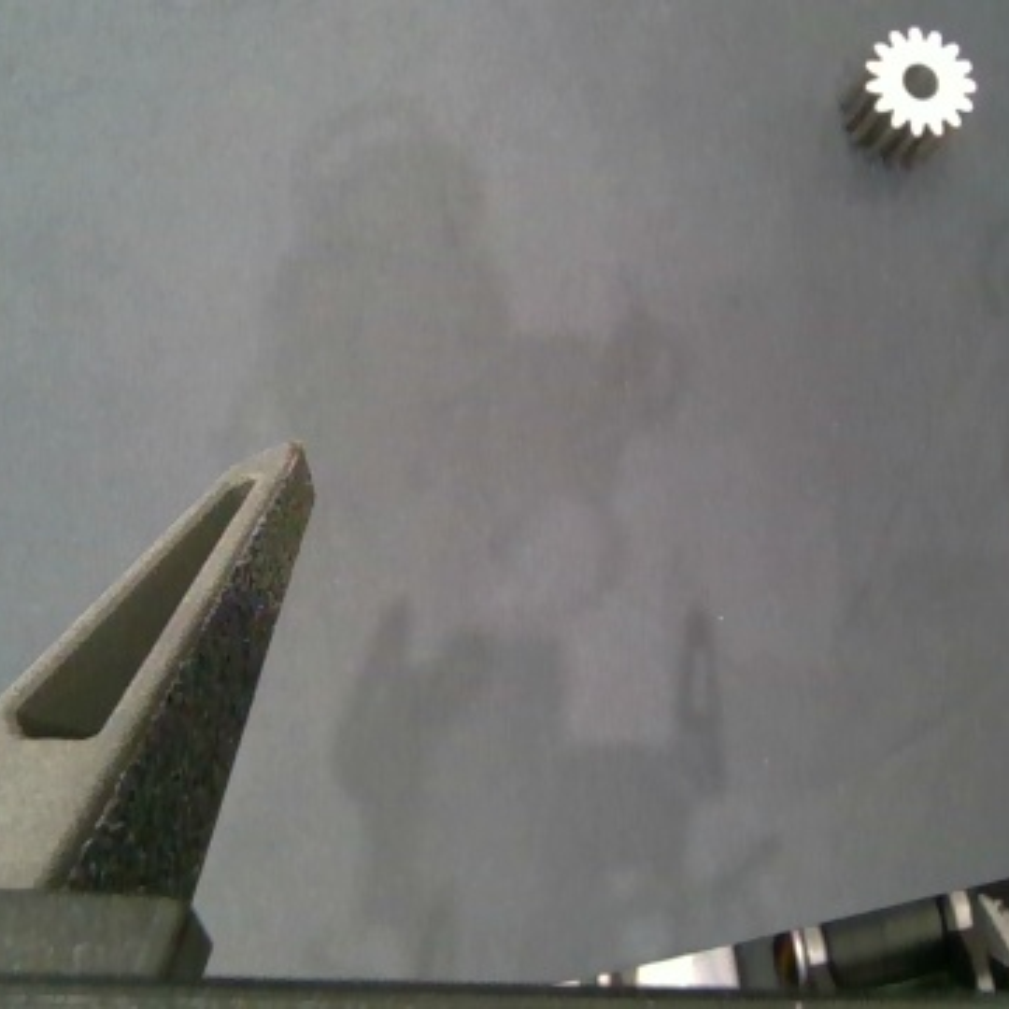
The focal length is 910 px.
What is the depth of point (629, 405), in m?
0.34
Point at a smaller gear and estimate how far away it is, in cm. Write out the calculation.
Pixel: (909, 102)
Opposite edges: (867, 71), (959, 125)
Size in pixels = sqrt((959 - 867)^2 + (125 - 71)^2) = 107 px
True size ≈ 4.0 cm
Distance from the camera = focal length * true size / size in pixels = 910 * 4.0 / 107 = 34.0 cm
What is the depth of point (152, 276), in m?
0.32
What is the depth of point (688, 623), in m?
0.33
